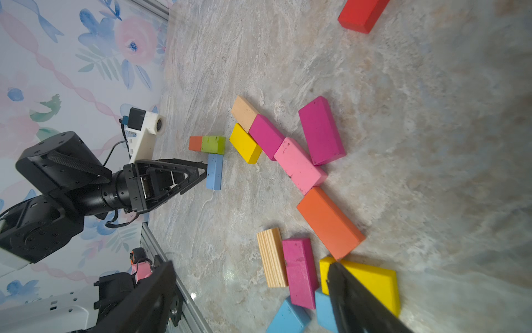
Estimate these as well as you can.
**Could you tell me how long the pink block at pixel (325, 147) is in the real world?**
Roughly 63 millimeters.

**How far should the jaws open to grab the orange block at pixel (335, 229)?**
Roughly 32 millimeters.

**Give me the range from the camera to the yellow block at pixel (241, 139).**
Roughly 282 millimeters.

